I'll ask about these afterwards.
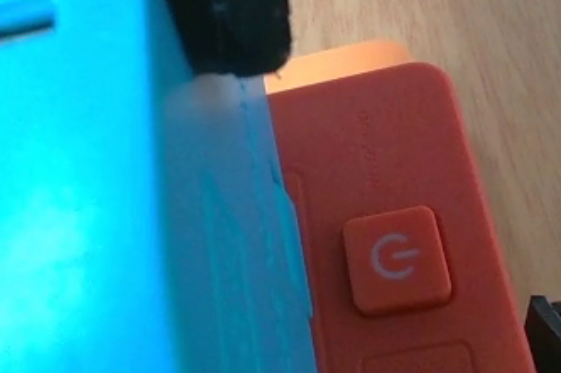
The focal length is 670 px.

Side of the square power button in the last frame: right.
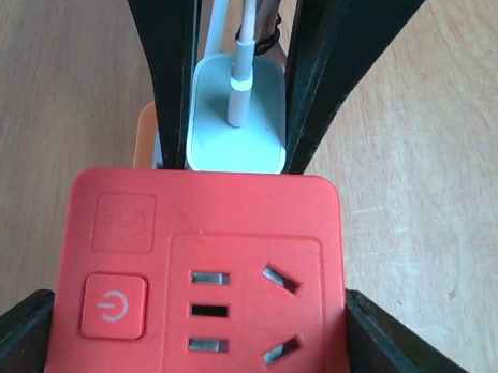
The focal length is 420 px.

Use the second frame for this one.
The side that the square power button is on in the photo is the left.
